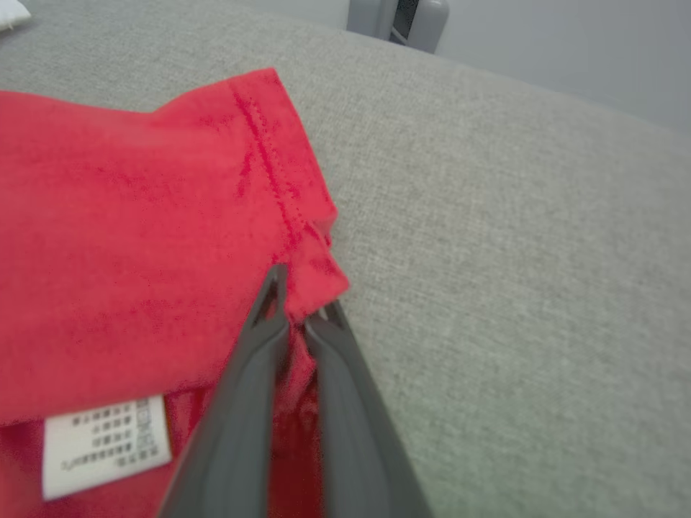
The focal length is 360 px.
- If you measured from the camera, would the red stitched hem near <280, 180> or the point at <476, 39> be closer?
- The closer one is the red stitched hem near <280, 180>.
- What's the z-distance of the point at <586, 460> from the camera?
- Its depth is about 10 cm.
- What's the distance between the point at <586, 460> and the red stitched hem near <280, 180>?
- About 13 cm.
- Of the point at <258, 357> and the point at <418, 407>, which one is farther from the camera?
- The more distant is the point at <418, 407>.
